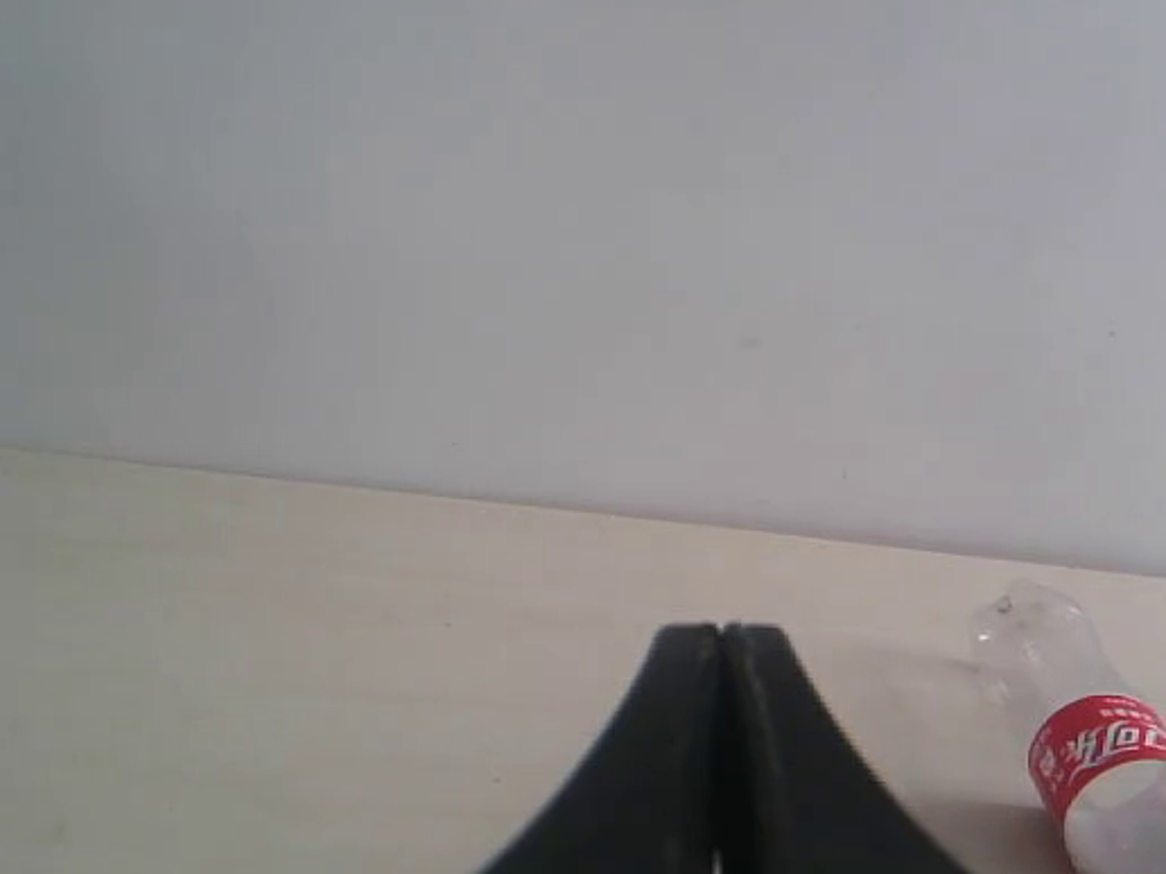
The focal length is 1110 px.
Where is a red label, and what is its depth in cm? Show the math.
Position in the image: (1101, 732)
Opposite edges: (1034, 776), (1160, 720)
Size in the image = sqrt((1160 - 1034)**2 + (776 - 720)**2) = 138 px
Real size ~ 5.6 cm
Distance = focal length * real size / size in the image = 1110 * 5.6 / 138 = 45.0 cm
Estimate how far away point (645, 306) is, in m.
0.662
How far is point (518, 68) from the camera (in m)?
0.607
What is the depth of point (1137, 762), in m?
0.442
